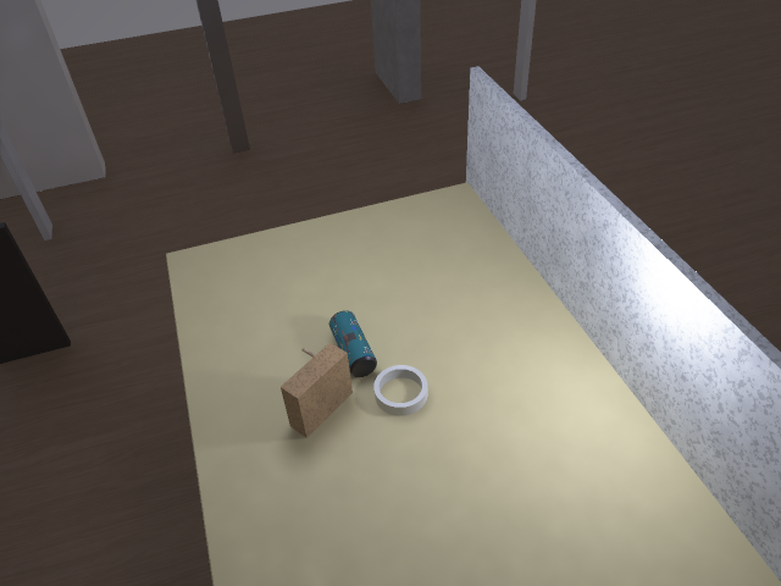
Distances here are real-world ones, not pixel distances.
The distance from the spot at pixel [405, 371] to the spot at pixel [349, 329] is 13 cm.
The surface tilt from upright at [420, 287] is 90°.
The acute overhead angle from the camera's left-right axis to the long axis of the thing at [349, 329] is 69°.
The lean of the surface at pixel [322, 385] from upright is 1°.
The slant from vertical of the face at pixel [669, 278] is 0°.
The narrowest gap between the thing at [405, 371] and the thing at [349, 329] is 2 cm.
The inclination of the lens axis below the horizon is 43°.
